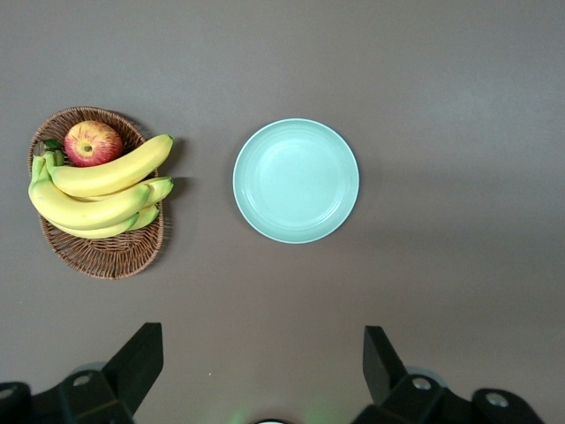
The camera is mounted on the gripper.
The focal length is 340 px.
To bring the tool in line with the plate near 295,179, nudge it right.
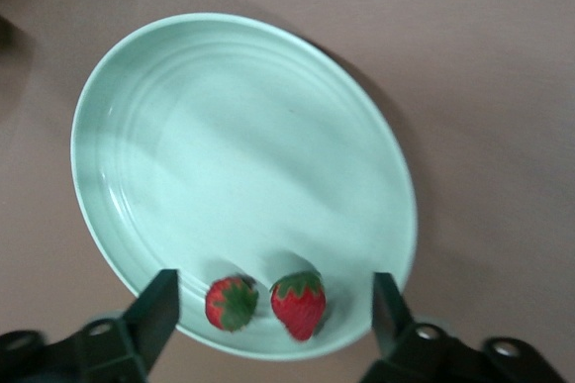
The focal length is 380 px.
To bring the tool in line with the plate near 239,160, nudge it left.
